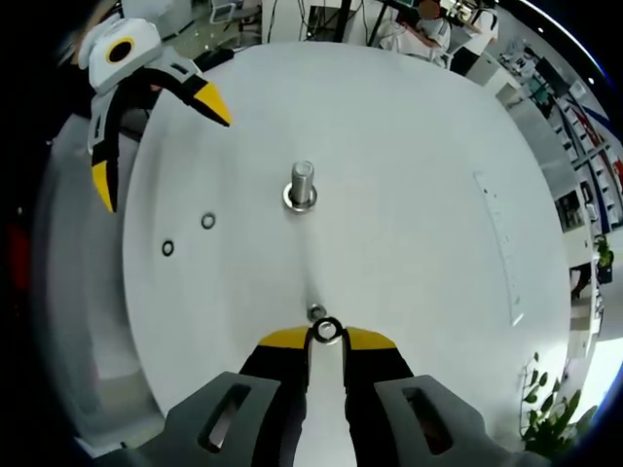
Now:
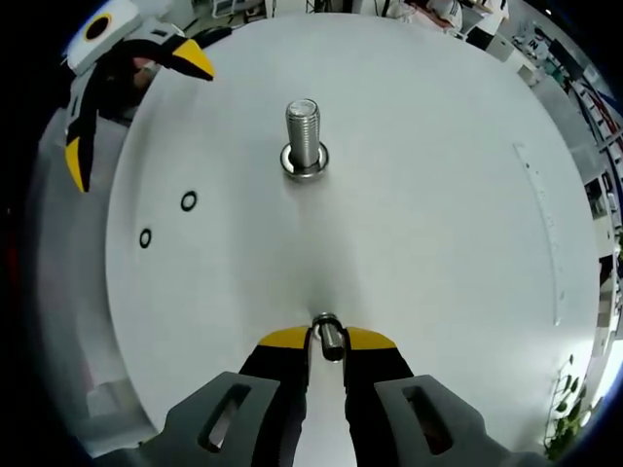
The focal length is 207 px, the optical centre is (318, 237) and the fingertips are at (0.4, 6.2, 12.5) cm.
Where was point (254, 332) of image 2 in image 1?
[256, 332]
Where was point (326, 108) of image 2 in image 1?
[315, 148]
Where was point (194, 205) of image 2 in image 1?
[213, 225]
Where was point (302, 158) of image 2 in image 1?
[298, 196]
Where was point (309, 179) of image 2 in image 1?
[302, 212]
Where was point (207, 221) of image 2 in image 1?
[224, 238]
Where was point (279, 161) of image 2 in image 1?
[281, 195]
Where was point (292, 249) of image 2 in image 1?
[291, 263]
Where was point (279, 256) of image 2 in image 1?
[282, 268]
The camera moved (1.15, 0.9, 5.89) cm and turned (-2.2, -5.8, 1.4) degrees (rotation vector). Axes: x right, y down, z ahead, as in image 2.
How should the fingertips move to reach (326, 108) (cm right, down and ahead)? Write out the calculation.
Match in image 1: (315, 148)
Lens distortion: too large to triangulate
Depth ≈ 17.4 cm
Right of the camera ≈ 0.8 cm
Down from the camera ≈ -12.7 cm
From the fingertips = (right, down, depth) - fingertips = (0.8, -12.7, 17.4) - (0.4, 6.2, 12.5) = (0.4, -18.9, 4.9) cm
Between the fingers? no
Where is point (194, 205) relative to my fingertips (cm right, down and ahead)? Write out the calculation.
Match in image 1: (213, 225)
Lens distortion: too large to triangulate
Depth ≈ 15.2 cm
Right of the camera ≈ -10.6 cm
Down from the camera ≈ -2.8 cm
From the fingertips = (right, down, depth) - fingertips = (-10.6, -2.8, 15.2) - (0.4, 6.2, 12.5) = (-11.0, -9.0, 2.7) cm
Between the fingers? no
